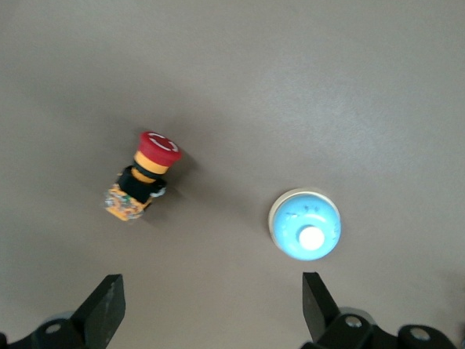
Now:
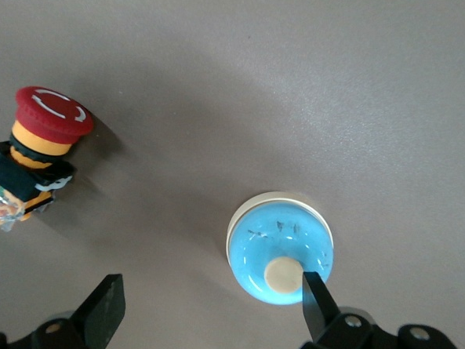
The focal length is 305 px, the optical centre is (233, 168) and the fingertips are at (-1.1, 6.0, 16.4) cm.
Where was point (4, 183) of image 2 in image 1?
[131, 192]
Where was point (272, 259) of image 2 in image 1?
[302, 229]
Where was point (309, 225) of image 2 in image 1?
[324, 207]
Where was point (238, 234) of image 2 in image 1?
[279, 216]
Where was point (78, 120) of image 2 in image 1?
[173, 150]
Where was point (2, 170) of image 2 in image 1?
[130, 184]
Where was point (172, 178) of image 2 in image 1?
[232, 185]
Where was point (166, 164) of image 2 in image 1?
[227, 176]
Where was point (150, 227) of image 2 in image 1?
[218, 220]
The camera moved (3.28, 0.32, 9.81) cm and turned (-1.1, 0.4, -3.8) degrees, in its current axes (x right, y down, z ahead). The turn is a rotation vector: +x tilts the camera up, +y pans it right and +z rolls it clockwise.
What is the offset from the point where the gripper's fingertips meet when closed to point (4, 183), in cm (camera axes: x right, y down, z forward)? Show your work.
Match in image 1: (131, 192)
Lens distortion: small
Corrected for the turn = (131, 192) rotated by (1.1, -0.4, 3.8) degrees = (128, 179)
Shift in x = 128 - 4 = 124 px
Pixels from centre = 128 - 233 = -105 px
Depth = (focal length · move right - pixels from centre · move ahead) / shift = (305 · 3.28 - (-105) · 9.81) / 124 = (1000.4 - (-1030.05)) / 124 = 2030.45 / 124 = 16.4 cm
Right of the camera ≈ -12.5 cm
Down from the camera ≈ 0.8 cm
From the fingertips = (right, down, depth) - fingertips = (-12.5, 0.8, 16.4) - (-1.1, 6.0, 16.4) = (-11.4, -5.2, 0.0) cm
Would the fingertips close on that exact spot? no
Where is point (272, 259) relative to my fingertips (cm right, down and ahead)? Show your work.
Match in image 1: (302, 229)
Lens distortion: small
Corrected for the turn = (302, 229) rotated by (1.1, -0.4, 3.8) degrees = (296, 227)
Shift in y = 227 - 259 = -32 px
Pixels from centre = 227 - 168 = 59 px
Depth = (focal length · move down - pixels from centre · move ahead) / shift = (305 · 0.32 - 59 · 9.81) / (-32) = (97.6 - 578.79) / (-32) = -481.19 / (-32) = 15.0 cm
Right of the camera = (x - centre x) · depth / focal length = (272 - 233) · 15.0 / 305 = 1.9 cm
Down from the camera = (y - centre y) · depth / focal length = (259 - 168) · 15.0 / 305 = 4.5 cm
From the fingertips = (right, down, depth) - fingertips = (1.9, 4.5, 15.0) - (-1.1, 6.0, 16.4) = (3.0, -1.5, -1.4) cm
Would the fingertips close on that exact spot? maybe
